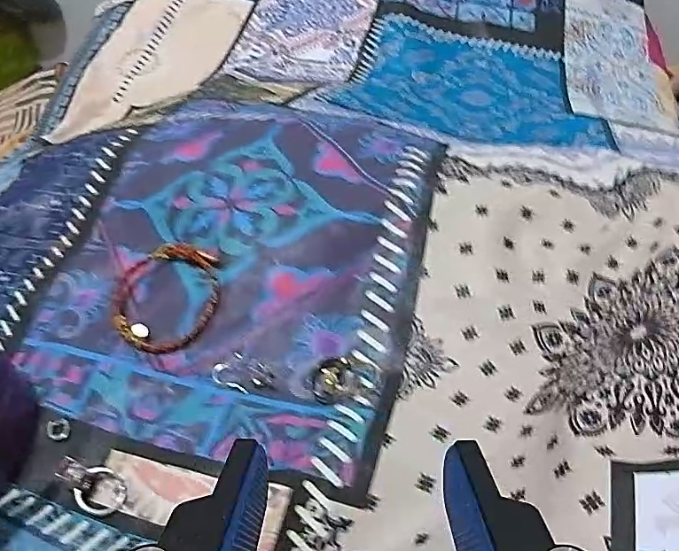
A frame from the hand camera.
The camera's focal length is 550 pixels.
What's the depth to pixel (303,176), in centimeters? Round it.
Close to 30 centimeters.
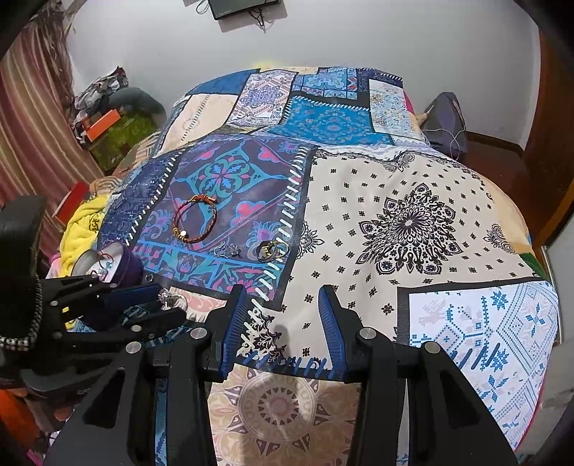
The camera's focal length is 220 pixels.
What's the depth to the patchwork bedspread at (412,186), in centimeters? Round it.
Close to 19 centimeters.
